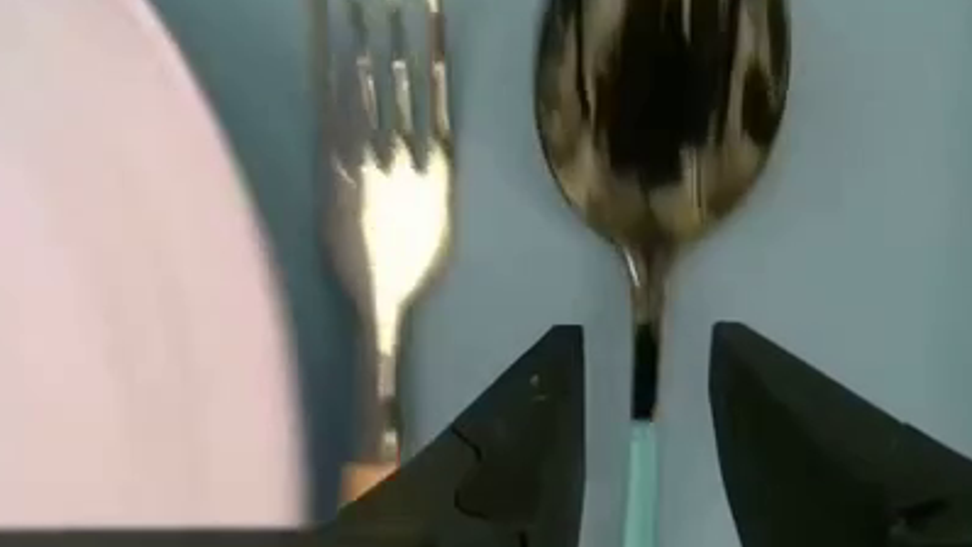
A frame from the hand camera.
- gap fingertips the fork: 6.3 centimeters.
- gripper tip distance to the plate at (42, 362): 10.6 centimeters.
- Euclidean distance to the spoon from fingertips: 4.3 centimeters.
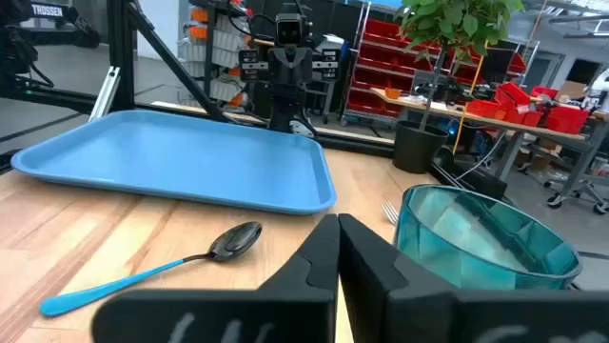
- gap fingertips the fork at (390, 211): 40.1 centimeters.
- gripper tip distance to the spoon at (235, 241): 24.0 centimeters.
